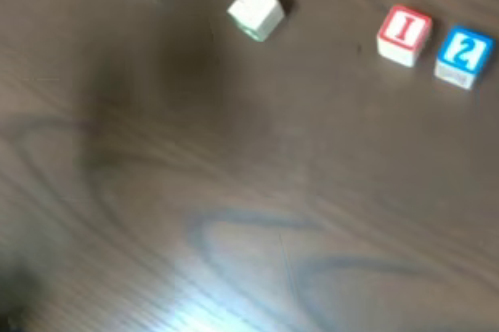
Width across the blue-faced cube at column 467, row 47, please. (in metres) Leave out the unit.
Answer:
0.030
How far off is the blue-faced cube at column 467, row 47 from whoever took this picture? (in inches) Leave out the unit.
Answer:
14.6
